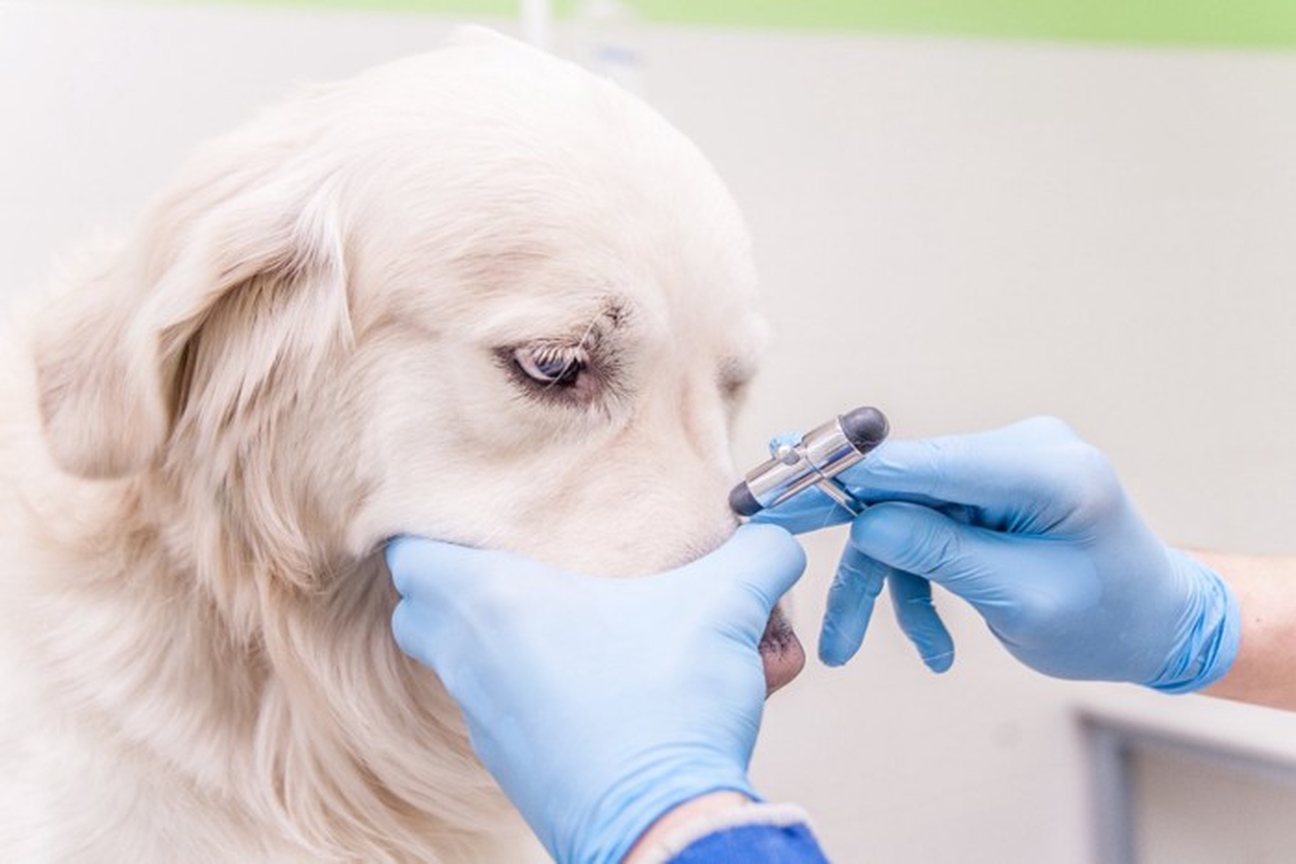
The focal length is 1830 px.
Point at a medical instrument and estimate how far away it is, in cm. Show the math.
Pixel: (813, 463)
Opposite edges: (732, 507), (885, 422)
Apparent size = √((885 - 732)² + (507 - 422)²) = 175 px
True size ≈ 6.5 cm
Depth = focal length · true size / apparent size = 1830 · 6.5 / 175 = 68.0 cm
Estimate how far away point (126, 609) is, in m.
0.734
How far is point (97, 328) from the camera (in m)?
0.706
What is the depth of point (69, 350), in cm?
70.6
